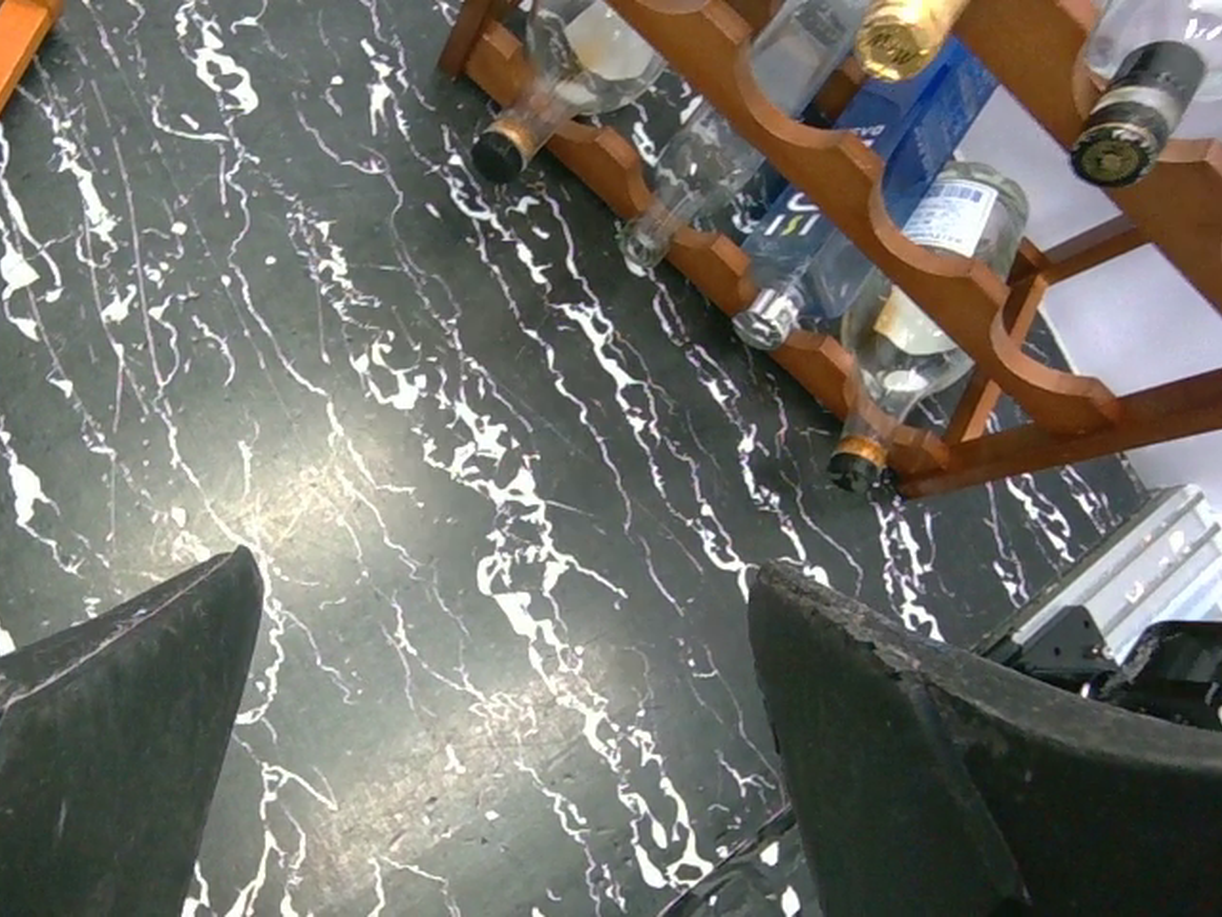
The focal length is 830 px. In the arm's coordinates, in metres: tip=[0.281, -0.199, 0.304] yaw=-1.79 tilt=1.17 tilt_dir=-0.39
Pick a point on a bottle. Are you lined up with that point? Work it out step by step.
Bottle: at (1180, 52)
Spot straight below the gripper: (285, 637)
Gap right in the picture ≈ 0.288 m
Gap up in the picture ≈ 0.218 m
Picture right, in the arm's axes = (cos(yaw), sin(yaw)) = (cos(-1.79), sin(-1.79)) = (-0.217, -0.976)
Picture up, in the arm's axes = (-sin(yaw), cos(yaw)) = (0.976, -0.217)
Move = gap right * picture right + gap up * picture up = 0.288 * (-0.217, -0.976) + 0.218 * (0.976, -0.217) = (0.150, -0.328) m
Goal = tip + move = (0.281, -0.199) + (0.150, -0.328) = (0.431, -0.527) m
Distance to move = sqrt(0.150^2 + (-0.328)^2) = 0.361 m
Lined up (within 0.02 m)? 0.361 >= 0.02, so no
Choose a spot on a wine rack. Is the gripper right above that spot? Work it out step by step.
Wine rack: at (1184, 201)
Spot straight below the gripper: (285, 637)
Gap right in the picture ≈ 0.315 m
Gap up in the picture ≈ 0.172 m
Picture right, in the arm's axes = (cos(yaw), sin(yaw)) = (cos(-1.79), sin(-1.79)) = (-0.217, -0.976)
Picture up, in the arm's axes = (-sin(yaw), cos(yaw)) = (0.976, -0.217)
Move = gap right * picture right + gap up * picture up = 0.315 * (-0.217, -0.976) + 0.172 * (0.976, -0.217) = (0.100, -0.345) m
Goal = tip + move = (0.281, -0.199) + (0.100, -0.345) = (0.381, -0.544) m
Distance to move = sqrt(0.100^2 + (-0.345)^2) = 0.359 m
Lined up (within 0.02 m)? 0.359 >= 0.02, so no
